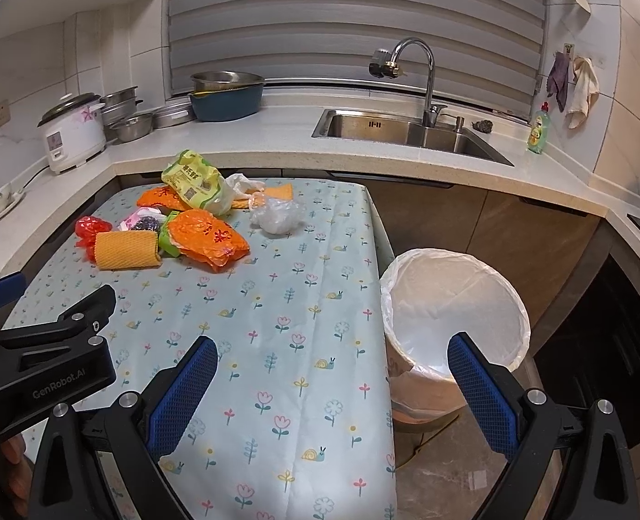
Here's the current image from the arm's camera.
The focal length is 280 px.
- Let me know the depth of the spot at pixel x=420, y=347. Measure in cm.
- Around 52.7 cm
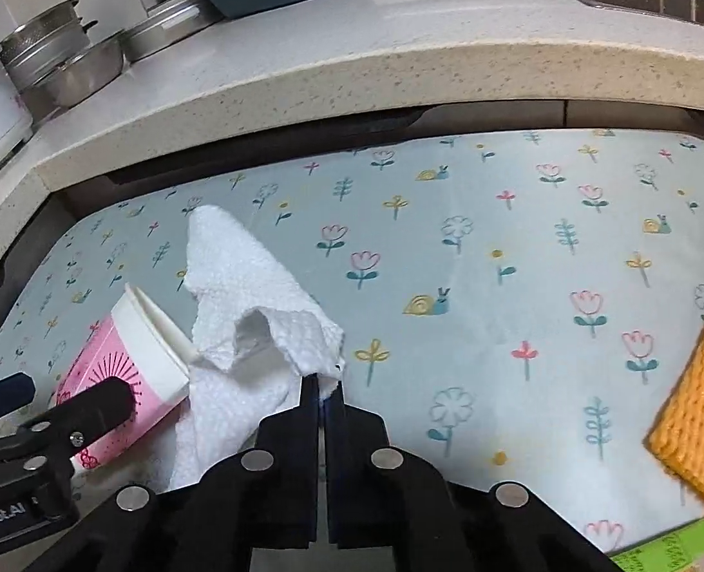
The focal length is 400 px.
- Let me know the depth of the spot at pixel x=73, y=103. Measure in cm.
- Around 46.7 cm
